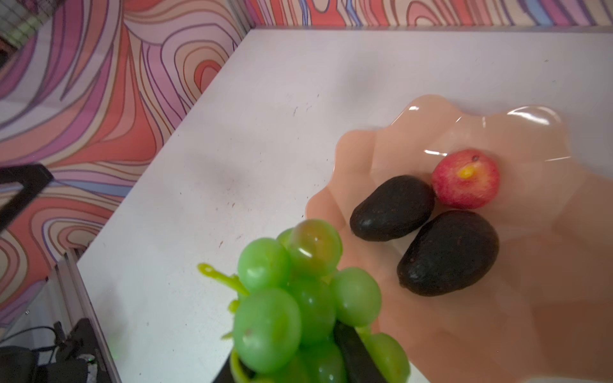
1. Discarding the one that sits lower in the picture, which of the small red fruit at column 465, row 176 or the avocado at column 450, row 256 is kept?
the small red fruit
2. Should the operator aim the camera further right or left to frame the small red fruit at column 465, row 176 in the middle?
right
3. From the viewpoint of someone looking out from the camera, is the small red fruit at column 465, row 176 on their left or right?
right
